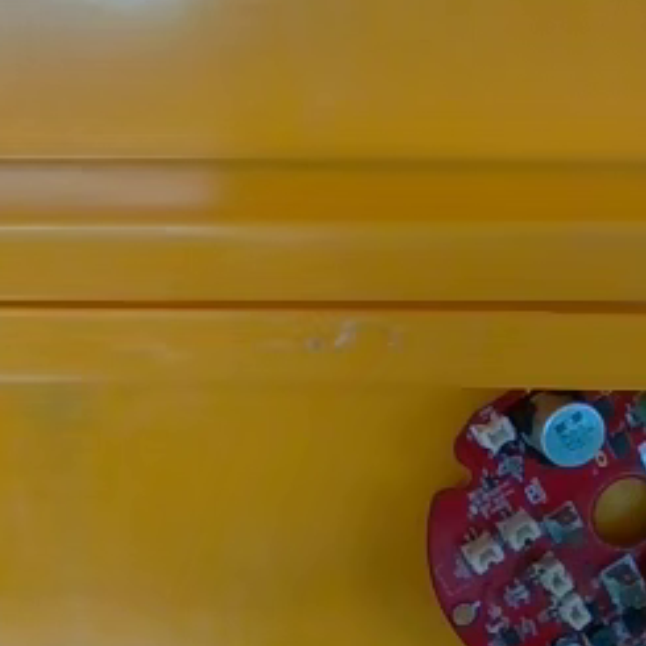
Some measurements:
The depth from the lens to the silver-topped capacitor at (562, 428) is 24.2 centimetres.
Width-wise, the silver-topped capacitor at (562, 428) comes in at 2.0 centimetres.
